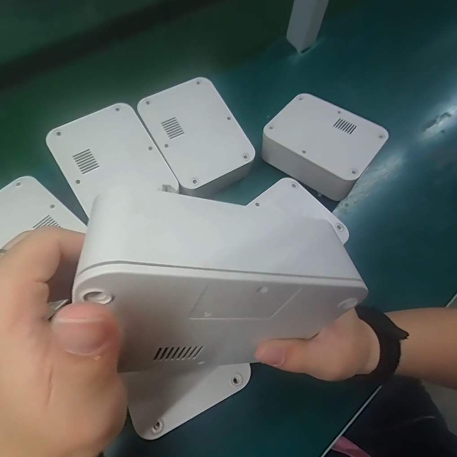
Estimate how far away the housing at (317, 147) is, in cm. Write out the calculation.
Edge pixels: (272, 118), (364, 171)
Real size ≈ 13.4 cm
Apparent size = √((364 − 272)² + (171 − 118)²) = 106 px
Focal length ≈ 280 px
Distance from the camera = focal length × real size / apparent size = 280 × 13.4 / 106 = 35.4 cm
